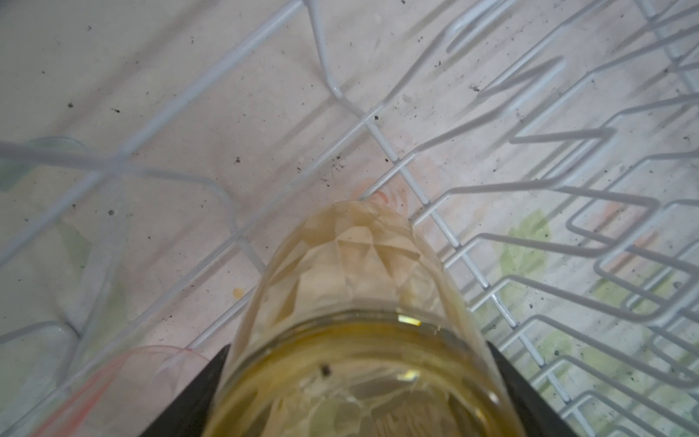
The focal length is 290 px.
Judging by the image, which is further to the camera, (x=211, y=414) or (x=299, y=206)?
(x=299, y=206)

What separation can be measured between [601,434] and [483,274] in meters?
0.128

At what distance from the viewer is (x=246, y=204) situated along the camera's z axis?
0.535ft

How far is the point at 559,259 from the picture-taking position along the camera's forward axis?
0.570 ft

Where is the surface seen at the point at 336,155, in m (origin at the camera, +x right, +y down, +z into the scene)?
(-0.007, -0.033, 0.161)

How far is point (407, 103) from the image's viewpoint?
15.8cm

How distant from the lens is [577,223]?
171 millimetres

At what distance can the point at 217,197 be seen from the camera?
0.162m

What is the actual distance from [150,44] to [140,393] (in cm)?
17.9

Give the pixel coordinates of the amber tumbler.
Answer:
(358, 288)

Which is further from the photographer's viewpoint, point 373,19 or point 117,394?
point 117,394

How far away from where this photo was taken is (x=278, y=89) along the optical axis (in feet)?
0.509

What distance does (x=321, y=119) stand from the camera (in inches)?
6.22

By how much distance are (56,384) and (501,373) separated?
0.227 m

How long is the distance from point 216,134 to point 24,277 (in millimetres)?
126

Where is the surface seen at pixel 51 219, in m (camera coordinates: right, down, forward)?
(-0.158, 0.000, 0.161)

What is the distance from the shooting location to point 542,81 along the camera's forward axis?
159 millimetres
